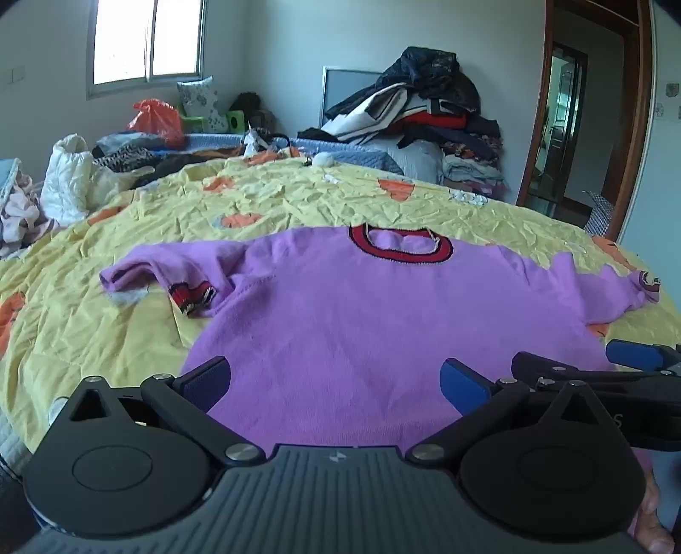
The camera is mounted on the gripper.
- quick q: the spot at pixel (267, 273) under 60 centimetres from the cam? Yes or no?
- Yes
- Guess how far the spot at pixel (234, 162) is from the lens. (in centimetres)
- Its depth is about 81.0 centimetres.
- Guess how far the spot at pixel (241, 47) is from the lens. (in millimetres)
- Roughly 2347 millimetres.
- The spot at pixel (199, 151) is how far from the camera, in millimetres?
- Looks like 1030 millimetres.
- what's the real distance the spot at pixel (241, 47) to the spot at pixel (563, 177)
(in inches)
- Approximately 158.8 inches.
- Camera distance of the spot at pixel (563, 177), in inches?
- About 122.8 inches.
